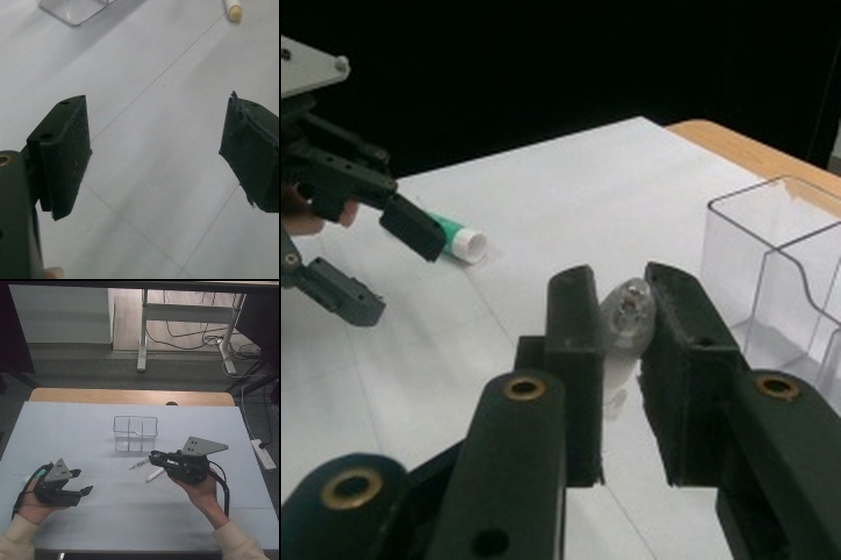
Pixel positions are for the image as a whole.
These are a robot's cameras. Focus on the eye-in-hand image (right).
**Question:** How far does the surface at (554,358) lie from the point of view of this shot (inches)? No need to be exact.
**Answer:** 3 inches

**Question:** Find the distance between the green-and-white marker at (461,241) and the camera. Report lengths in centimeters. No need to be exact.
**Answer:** 39 centimeters

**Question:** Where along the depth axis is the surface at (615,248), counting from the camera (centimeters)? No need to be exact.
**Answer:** 41 centimeters

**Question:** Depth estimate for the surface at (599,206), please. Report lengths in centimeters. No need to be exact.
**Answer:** 46 centimeters

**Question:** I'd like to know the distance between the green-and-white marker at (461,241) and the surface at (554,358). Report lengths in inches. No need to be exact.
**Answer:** 13 inches

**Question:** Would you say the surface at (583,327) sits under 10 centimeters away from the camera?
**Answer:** yes

